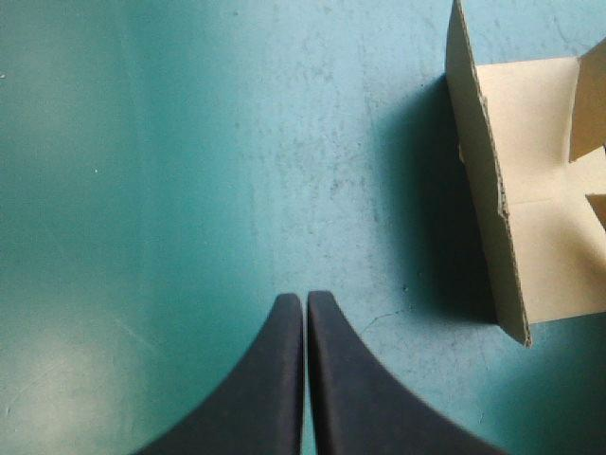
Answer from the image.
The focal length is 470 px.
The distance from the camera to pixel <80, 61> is 31.4 centimeters.
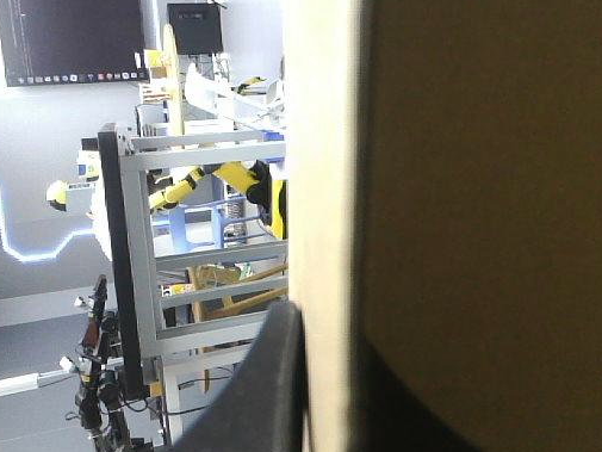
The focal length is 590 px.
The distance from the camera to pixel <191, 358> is 229.6 centimeters.
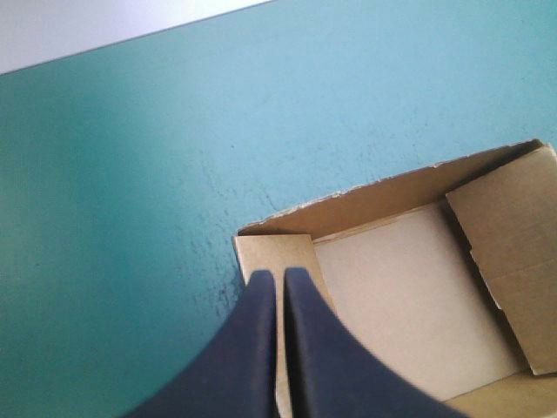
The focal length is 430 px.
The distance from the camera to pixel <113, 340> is 40.4 centimeters.
